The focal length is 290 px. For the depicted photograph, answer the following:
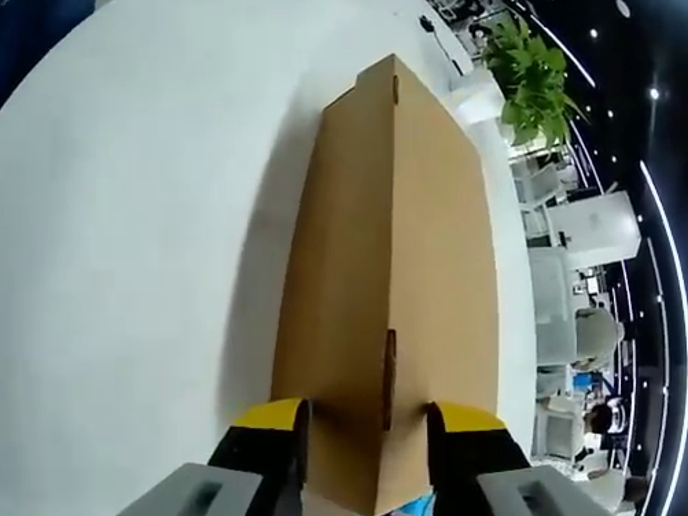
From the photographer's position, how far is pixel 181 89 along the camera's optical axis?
0.162m

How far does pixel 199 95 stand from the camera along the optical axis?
0.173m

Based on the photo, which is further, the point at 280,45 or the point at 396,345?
the point at 280,45

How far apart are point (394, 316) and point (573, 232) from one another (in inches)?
200.90

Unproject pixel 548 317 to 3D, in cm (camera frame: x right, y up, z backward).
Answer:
(73.8, -20.7, -84.3)

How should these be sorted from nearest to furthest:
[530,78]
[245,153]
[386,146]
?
1. [386,146]
2. [245,153]
3. [530,78]

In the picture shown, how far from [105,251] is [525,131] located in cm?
81.6

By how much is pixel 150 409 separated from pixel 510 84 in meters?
0.813

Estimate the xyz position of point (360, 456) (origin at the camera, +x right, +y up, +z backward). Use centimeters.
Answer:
(0.6, -7.7, -9.3)

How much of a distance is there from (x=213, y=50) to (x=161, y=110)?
0.087 metres

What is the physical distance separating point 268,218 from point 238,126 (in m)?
0.077

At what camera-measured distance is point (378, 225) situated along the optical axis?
13.0 cm

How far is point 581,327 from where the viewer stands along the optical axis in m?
1.719

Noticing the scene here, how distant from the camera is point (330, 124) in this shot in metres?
0.226

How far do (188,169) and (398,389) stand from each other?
174 millimetres

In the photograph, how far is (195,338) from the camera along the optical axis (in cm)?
14.7

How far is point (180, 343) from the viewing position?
0.140m

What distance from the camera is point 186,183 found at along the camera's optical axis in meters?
0.160

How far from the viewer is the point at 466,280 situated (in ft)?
0.549

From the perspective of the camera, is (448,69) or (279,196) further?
(448,69)

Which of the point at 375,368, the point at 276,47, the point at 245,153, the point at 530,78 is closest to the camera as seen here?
the point at 375,368

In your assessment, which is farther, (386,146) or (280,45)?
(280,45)

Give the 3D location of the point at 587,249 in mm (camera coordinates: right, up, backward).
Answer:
(3805, 206, -3378)
